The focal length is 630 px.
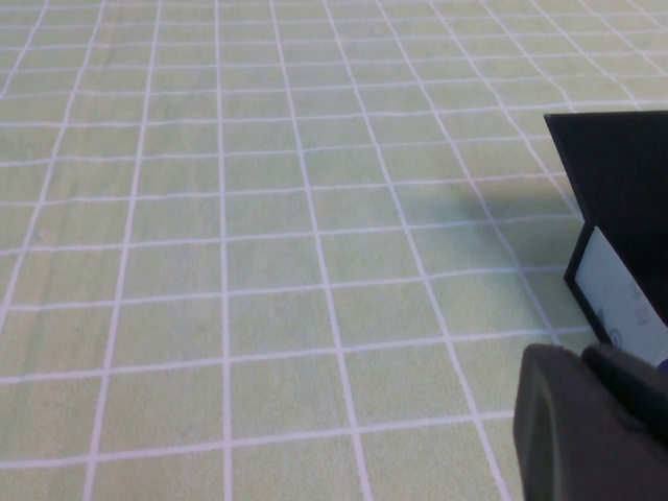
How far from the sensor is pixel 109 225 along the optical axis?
322mm

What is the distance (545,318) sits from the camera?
279 millimetres

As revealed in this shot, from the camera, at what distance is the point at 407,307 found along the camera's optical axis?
0.928ft

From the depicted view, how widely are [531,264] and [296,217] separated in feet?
0.391

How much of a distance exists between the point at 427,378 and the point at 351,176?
141mm

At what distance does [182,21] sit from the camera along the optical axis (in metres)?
0.506

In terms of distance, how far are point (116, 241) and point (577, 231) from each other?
23.2cm

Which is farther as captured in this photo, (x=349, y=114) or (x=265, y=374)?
(x=349, y=114)

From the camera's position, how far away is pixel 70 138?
381 millimetres

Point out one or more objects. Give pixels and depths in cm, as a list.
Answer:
- case (622, 176): 26.7 cm

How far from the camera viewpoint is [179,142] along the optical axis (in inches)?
14.93

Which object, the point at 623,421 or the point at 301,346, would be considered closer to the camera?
the point at 623,421

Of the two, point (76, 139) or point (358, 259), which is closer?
point (358, 259)

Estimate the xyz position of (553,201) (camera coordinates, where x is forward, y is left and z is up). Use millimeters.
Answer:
(340, -120, 31)

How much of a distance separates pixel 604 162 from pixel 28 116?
335mm

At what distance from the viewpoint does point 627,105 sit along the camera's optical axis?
41.4cm

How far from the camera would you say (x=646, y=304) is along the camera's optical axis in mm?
236

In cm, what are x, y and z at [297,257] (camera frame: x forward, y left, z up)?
(30.6, 1.6, 0.1)
